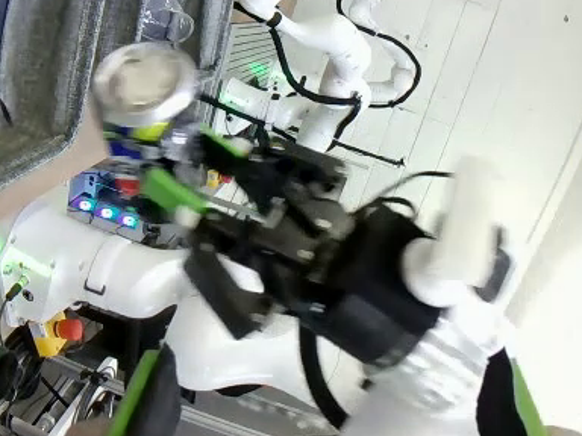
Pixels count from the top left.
Prompt: depth from camera for pixel column 68, row 329
Measure in millimeters. Just the number.
Response: 914

Prompt: depth from camera for pixel column 405, row 288
Measure in millimeters. Just the number.
Response: 295

Prompt: depth from camera for pixel column 211, row 62
Measure in millimeters. Just the number.
Response: 789

Prompt: depth from camera for pixel column 484, row 132
Measure in millimeters. Just the number.
Response: 3458

Prompt: depth from camera for pixel column 317, row 40
Measure in millimeters. Just the number.
Response: 1391

Prompt: depth from camera for pixel column 64, row 344
Measure in millimeters. Just the number.
Response: 930

Prompt: Tell me the distance from the camera to pixel column 235, row 227. Measure in millimeters. Just the number.
Response: 309

Prompt: Distance, pixel column 317, row 40 to pixel column 405, row 288? Measure in millimeters. Just the number.
Response: 1207

